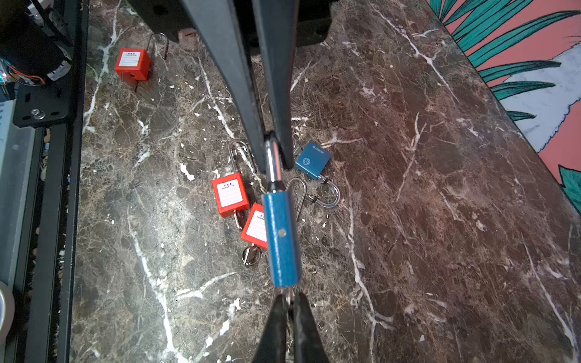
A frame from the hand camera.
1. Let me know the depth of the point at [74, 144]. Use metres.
0.295
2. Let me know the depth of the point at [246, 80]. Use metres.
0.081
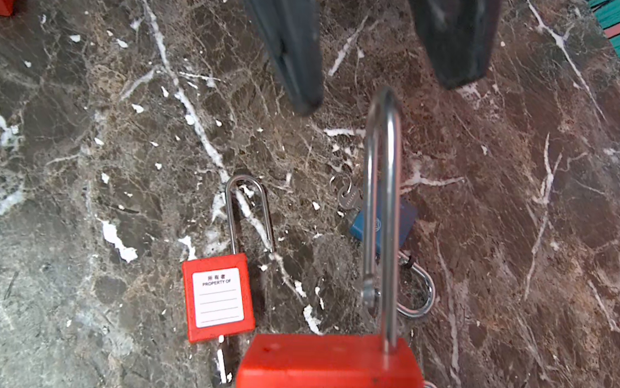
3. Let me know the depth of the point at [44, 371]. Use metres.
0.209
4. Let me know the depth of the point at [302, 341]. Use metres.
0.086
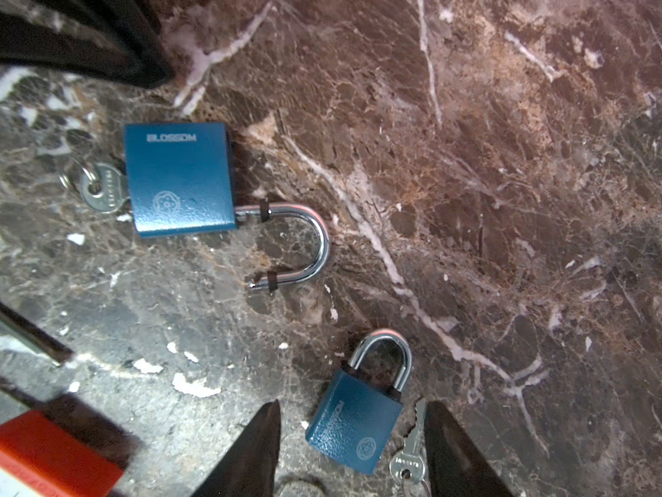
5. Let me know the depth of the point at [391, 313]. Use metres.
0.150
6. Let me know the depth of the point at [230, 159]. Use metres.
0.135
